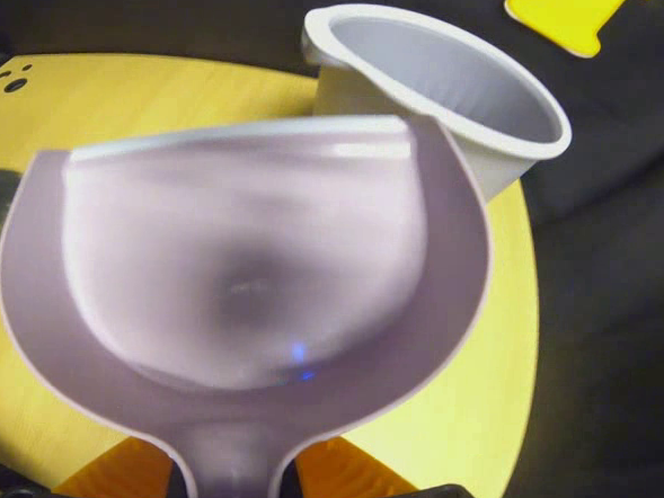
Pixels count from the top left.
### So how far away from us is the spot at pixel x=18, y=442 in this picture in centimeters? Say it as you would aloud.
eighteen centimetres

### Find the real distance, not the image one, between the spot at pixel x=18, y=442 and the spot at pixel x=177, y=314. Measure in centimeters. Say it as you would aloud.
twenty-six centimetres

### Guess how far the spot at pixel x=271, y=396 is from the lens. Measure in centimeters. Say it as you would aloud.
fourteen centimetres

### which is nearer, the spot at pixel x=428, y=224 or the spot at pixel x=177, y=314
the spot at pixel x=177, y=314

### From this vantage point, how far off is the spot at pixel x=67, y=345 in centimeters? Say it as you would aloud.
eleven centimetres

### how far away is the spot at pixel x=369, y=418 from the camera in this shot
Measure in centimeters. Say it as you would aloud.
eleven centimetres

